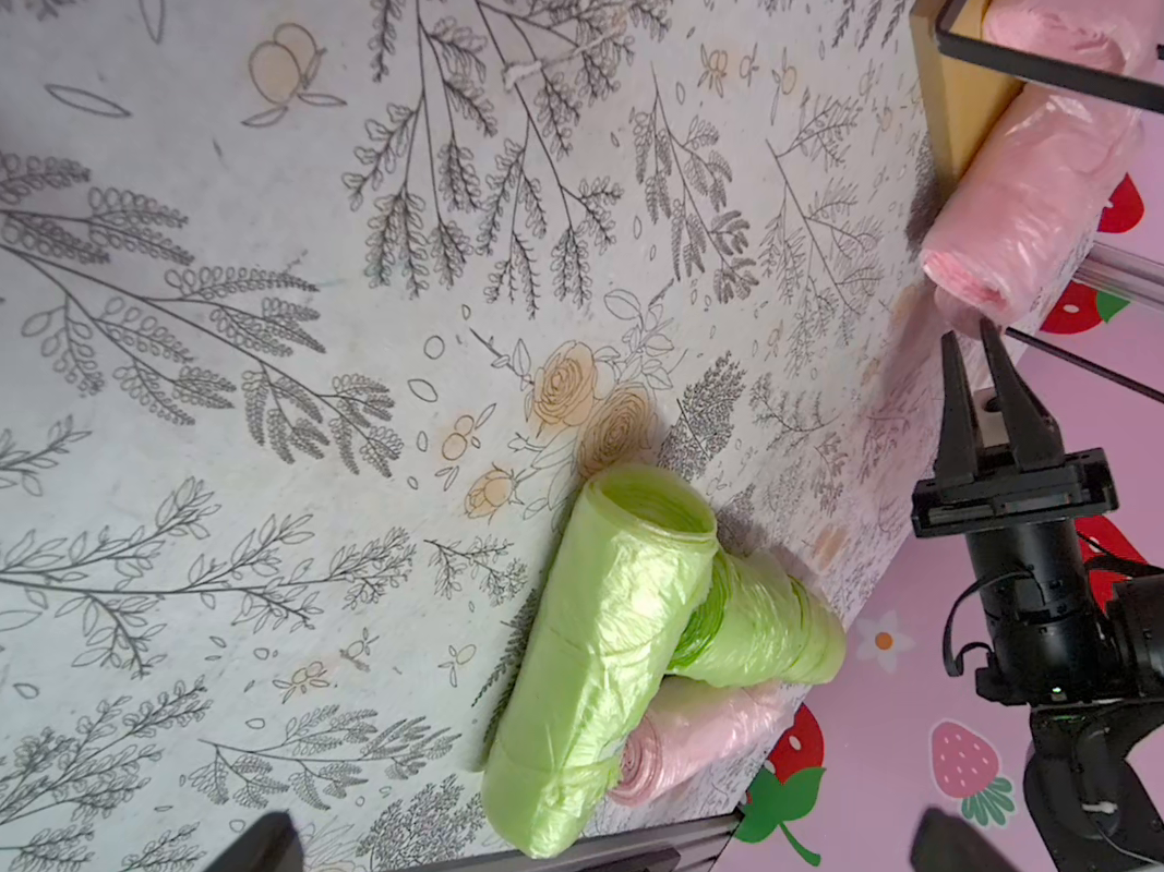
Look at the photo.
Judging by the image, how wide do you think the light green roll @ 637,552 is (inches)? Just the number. 1.9
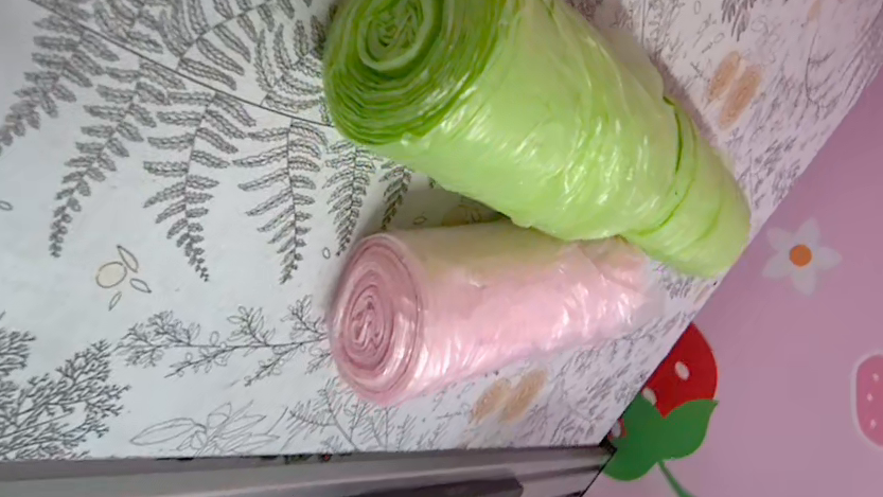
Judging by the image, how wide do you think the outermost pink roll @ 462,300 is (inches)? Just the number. 1.9
